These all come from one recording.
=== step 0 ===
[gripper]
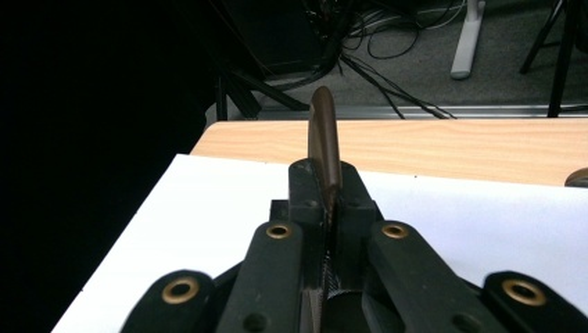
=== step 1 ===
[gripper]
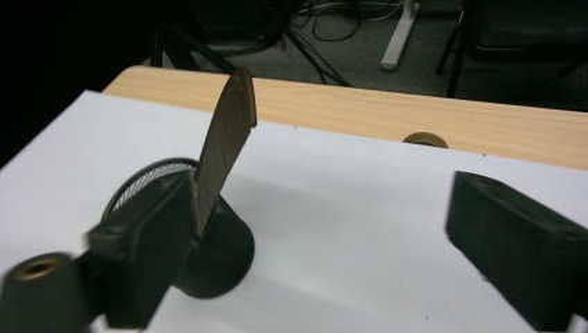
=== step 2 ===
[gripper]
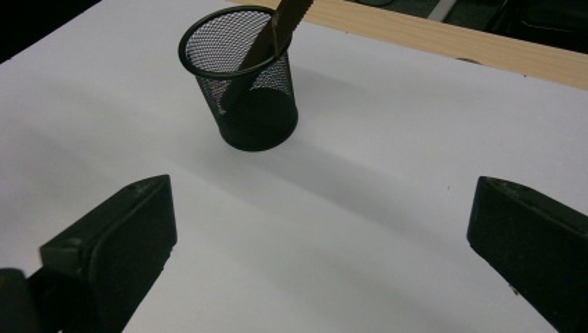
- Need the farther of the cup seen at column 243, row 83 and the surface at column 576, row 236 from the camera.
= cup seen at column 243, row 83
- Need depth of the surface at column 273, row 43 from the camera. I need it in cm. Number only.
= 22.3
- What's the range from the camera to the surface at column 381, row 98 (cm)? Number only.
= 31.4
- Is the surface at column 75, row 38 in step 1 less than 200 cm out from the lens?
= Yes.
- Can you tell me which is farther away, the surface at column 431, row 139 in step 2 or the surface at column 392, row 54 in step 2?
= surface at column 392, row 54 in step 2
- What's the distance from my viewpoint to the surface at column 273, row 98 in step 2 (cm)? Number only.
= 24.8
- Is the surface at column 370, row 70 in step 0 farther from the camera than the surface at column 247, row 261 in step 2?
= Yes.
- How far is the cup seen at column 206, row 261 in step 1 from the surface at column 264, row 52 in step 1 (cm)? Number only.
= 156.8
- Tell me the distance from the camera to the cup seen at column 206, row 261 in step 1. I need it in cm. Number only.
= 21.9
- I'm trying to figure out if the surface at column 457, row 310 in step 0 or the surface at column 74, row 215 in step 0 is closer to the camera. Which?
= surface at column 457, row 310 in step 0
